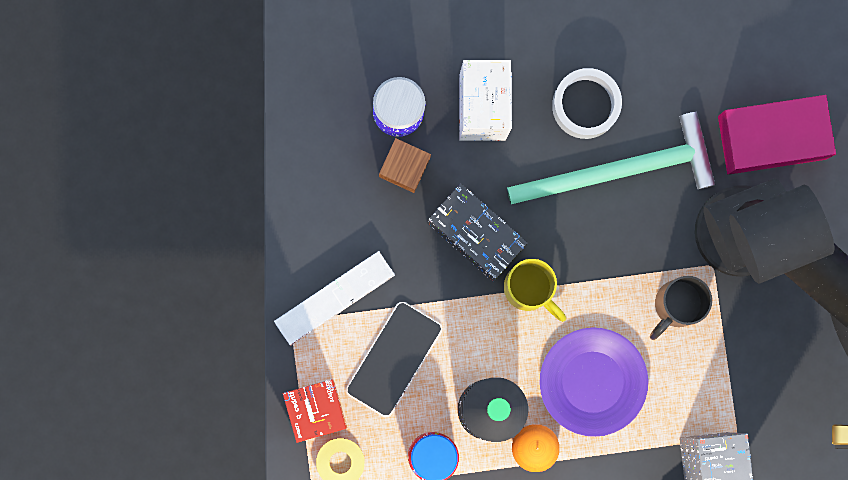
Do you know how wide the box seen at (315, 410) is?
That'd be about 0.2ft.
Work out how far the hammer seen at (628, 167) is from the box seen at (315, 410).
Best guess: 2.0ft.
